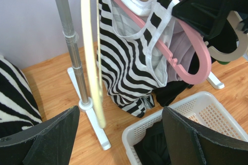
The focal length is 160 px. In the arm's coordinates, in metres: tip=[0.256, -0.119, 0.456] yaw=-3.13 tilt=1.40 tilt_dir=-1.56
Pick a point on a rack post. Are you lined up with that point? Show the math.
Rack post: at (74, 55)
Going straight down, the gripper lands at: (121, 163)
Gap right in the picture ≈ -0.108 m
Gap up in the picture ≈ 0.193 m
Picture right, in the arm's axes = (cos(yaw), sin(yaw)) = (cos(-3.13), sin(-3.13)) = (-1.000, -0.012)
Picture up, in the arm's axes = (-sin(yaw), cos(yaw)) = (0.012, -1.000)
Move = gap right * picture right + gap up * picture up = -0.108 * (-1.000, -0.012) + 0.193 * (0.012, -1.000) = (0.110, -0.192) m
New position = tip + move = (0.256, -0.119) + (0.110, -0.192) = (0.366, -0.311) m
Length of the move = sqrt(0.110^2 + (-0.192)^2) = 0.221 m
Lined up (within 0.02 m)? 0.221 >= 0.02, so no
